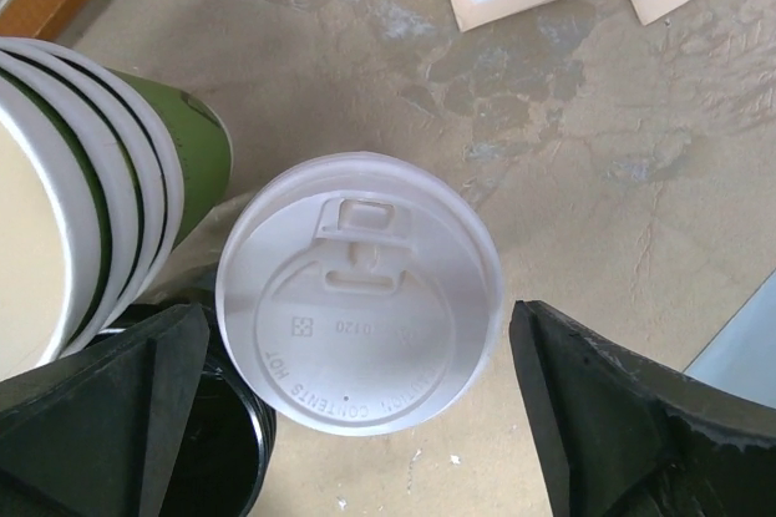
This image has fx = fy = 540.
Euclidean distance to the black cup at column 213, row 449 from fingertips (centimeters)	7.7
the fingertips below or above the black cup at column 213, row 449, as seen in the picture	above
